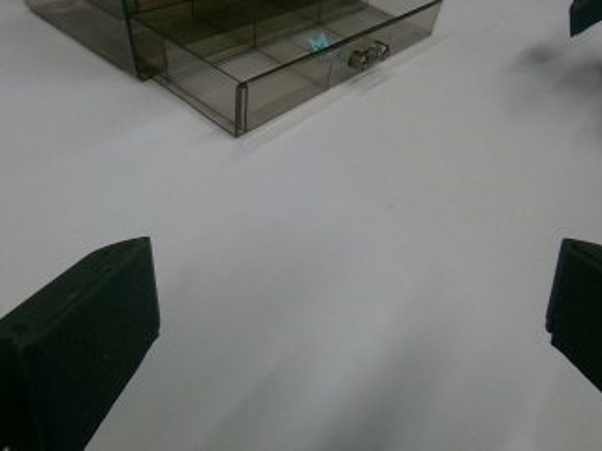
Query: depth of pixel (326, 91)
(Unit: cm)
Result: 26.5 cm
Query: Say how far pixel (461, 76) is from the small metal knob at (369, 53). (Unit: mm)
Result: 81 mm
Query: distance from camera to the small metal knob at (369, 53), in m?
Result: 0.272 m
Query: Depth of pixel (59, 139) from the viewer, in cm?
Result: 20.8 cm
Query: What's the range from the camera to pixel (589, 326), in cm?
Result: 7.6 cm
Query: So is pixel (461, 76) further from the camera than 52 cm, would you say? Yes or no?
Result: No
